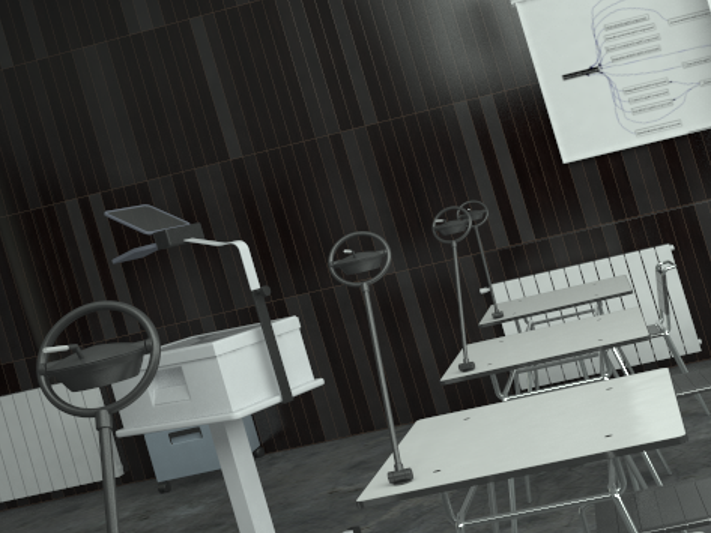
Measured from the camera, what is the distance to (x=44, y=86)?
8123mm

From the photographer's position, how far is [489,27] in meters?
7.63

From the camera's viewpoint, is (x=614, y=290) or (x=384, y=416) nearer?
(x=614, y=290)

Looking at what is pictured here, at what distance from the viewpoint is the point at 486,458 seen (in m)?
2.94

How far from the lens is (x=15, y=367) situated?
8.30 m

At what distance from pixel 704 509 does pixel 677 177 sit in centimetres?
471

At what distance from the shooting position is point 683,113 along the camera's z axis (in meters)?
7.44

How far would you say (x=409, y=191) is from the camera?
7774 millimetres

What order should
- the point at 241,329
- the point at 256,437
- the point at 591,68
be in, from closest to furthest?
the point at 241,329 → the point at 591,68 → the point at 256,437

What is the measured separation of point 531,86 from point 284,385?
3303 mm

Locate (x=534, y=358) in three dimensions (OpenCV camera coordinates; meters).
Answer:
(0.59, 0.30, 4.38)

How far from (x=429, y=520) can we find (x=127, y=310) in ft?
13.2

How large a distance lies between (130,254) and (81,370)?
3.66 meters

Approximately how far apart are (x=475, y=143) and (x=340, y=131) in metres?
0.80

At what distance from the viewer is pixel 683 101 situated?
743 centimetres

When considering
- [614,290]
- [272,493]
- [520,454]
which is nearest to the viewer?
[520,454]

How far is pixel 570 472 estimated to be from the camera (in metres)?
5.63

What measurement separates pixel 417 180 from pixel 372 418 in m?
1.43

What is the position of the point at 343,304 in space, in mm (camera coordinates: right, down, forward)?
(-70, 219, 7903)

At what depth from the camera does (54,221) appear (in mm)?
8168

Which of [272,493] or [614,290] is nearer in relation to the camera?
[614,290]

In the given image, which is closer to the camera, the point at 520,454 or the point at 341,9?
the point at 520,454

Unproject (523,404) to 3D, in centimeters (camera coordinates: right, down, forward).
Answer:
(44, 36, 352)
